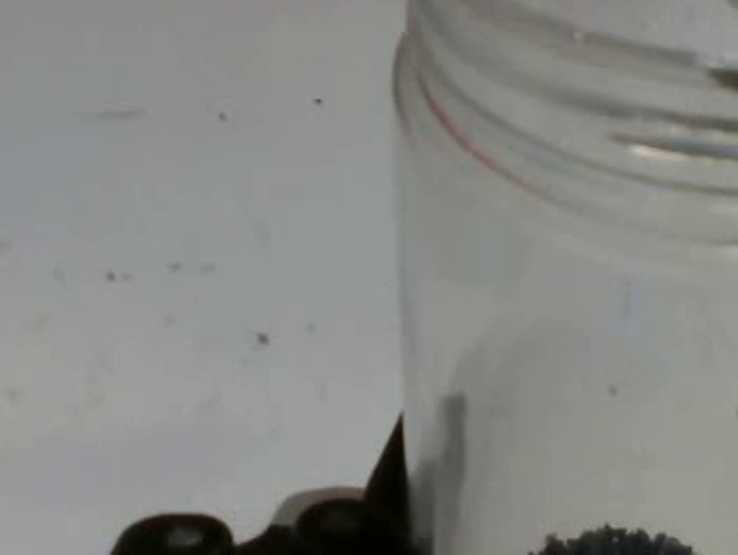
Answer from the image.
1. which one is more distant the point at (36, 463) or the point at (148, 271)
The point at (148, 271)
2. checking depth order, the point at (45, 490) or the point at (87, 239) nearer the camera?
The point at (45, 490)
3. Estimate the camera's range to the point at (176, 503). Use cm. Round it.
Roughly 38 cm
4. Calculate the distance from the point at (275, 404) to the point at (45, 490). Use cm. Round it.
Roughly 7 cm
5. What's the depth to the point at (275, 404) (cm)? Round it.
Roughly 41 cm
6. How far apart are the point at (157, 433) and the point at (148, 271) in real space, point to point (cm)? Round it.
Roughly 9 cm
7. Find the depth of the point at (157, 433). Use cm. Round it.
Roughly 40 cm
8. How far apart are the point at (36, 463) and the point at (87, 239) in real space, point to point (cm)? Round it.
Roughly 12 cm
